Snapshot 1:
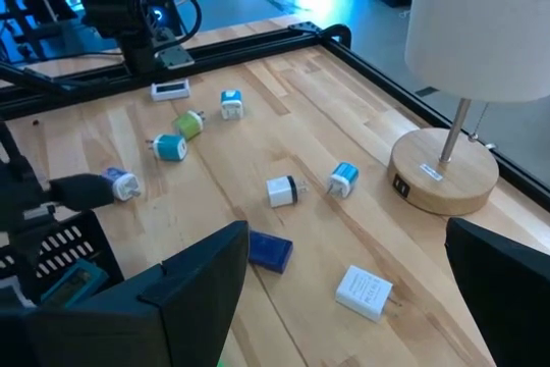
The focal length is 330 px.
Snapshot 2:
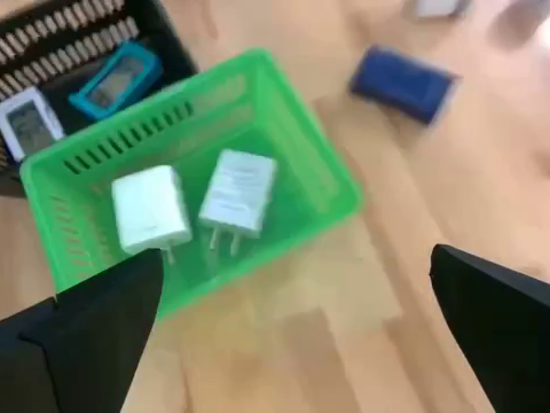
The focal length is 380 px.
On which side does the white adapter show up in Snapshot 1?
Right
